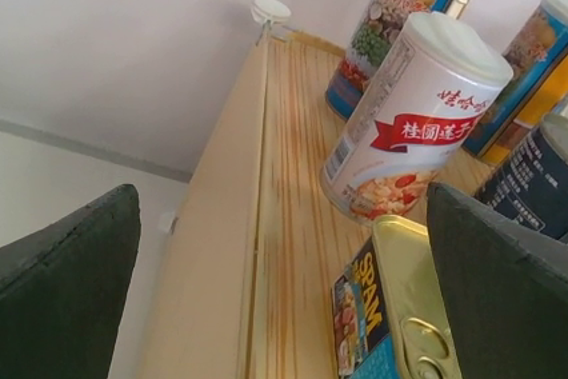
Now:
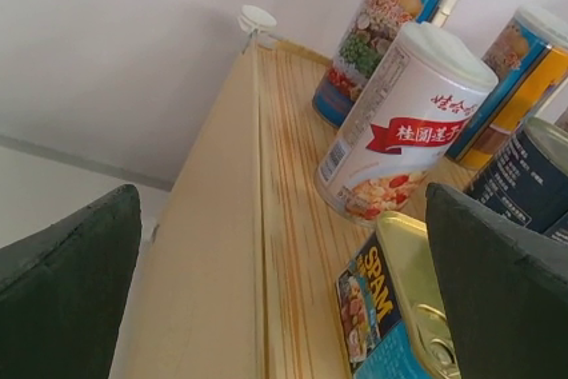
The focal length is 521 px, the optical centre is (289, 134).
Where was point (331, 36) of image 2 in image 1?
[348, 26]
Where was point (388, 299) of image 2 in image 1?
[378, 310]
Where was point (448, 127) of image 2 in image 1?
[457, 124]
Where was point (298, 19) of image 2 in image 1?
[317, 9]
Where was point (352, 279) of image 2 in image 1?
[347, 285]
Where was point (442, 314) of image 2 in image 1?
[435, 325]
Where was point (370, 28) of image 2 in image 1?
[382, 19]
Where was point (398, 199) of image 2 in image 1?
[405, 199]
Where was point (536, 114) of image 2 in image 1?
[563, 108]
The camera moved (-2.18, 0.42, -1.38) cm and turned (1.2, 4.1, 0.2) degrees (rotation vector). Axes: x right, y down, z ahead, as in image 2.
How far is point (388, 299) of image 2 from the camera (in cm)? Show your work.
Same point in image 1: (378, 310)
Lens distortion: small
Without the rotation = (378, 310) rotated by (-1.2, -4.1, -0.2) degrees = (341, 320)
Parallax in x = 341 − 388 = -47 px
Pixels from centre = 341 − 289 = 52 px
Depth = (focal length × move right − pixels from centre × move ahead) / parallax = (521 × (-2.18) − 52 × (-1.38)) / (-47) = (-1135.78 − (-71.76)) / (-47) = -1064.02 / (-47) = 22.6 cm
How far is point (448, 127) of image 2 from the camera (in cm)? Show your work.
Same point in image 1: (457, 124)
Lens distortion: small
Without the rotation = (457, 124) rotated by (-1.2, -4.1, -0.2) degrees = (417, 134)
Parallax in x = 417 − 448 = -31 px
Pixels from centre = 417 − 289 = 128 px
Depth = (focal length × move right − pixels from centre × move ahead) / parallax = (521 × (-2.18) − 128 × (-1.38)) / (-31) = (-1135.78 − (-176.64)) / (-31) = -959.14 / (-31) = 30.9 cm
